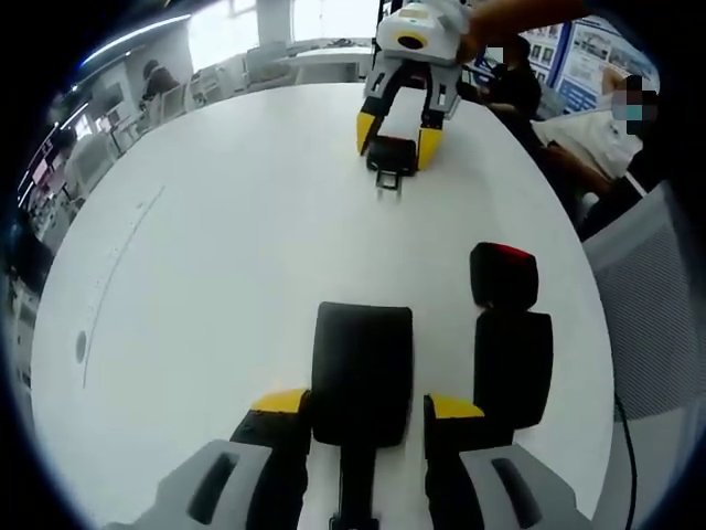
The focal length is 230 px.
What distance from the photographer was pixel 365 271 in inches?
6.32

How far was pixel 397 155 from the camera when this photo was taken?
0.201 meters

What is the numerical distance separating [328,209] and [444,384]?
159 millimetres

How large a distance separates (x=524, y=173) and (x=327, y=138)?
284mm

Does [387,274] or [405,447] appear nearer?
[405,447]

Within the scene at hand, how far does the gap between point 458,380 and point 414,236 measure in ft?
0.362

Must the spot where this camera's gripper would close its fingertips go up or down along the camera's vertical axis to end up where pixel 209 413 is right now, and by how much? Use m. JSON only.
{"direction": "down", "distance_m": 0.021}

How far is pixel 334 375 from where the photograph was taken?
0.102 m

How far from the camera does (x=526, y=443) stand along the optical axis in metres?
0.104

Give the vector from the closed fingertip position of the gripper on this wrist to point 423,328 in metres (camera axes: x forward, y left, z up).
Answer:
(0.027, -0.035, 0.032)

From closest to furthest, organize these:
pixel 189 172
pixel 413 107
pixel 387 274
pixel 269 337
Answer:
pixel 269 337 < pixel 387 274 < pixel 189 172 < pixel 413 107

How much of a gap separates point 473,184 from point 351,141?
0.506ft

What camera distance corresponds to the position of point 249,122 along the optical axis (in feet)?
0.977

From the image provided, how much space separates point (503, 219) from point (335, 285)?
0.178 meters

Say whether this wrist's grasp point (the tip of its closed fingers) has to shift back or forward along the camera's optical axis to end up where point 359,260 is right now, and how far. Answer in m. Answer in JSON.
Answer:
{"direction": "forward", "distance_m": 0.049}

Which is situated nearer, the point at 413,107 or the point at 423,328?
the point at 423,328

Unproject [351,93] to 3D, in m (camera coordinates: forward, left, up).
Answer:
(0.371, 0.023, 0.407)

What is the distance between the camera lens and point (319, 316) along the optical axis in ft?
0.373

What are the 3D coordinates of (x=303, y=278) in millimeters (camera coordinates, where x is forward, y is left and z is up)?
(155, 40, 5)

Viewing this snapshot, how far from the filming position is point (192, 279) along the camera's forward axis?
15.0 cm

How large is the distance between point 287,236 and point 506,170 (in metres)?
0.294

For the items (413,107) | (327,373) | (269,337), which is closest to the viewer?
(327,373)

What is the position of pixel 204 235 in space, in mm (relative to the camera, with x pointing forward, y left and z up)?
(171, 141, 45)

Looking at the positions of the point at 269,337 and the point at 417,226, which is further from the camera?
the point at 417,226

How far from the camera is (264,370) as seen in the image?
0.125 metres

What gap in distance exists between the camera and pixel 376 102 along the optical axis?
19.3 centimetres

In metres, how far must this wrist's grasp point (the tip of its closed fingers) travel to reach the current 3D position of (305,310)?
0.065
